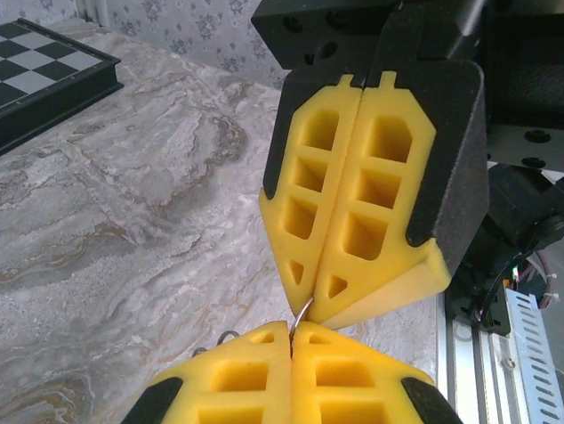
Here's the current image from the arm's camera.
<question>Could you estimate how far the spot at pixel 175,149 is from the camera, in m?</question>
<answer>0.466 meters</answer>
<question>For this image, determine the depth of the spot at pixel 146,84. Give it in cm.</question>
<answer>55.4 centimeters</answer>
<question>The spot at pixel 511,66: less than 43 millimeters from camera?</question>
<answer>nope</answer>
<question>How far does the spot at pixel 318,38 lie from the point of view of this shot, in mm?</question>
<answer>106 millimeters</answer>
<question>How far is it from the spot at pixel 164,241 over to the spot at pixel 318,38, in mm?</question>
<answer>306 millimeters</answer>
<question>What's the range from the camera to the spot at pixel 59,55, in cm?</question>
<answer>48.6 centimeters</answer>
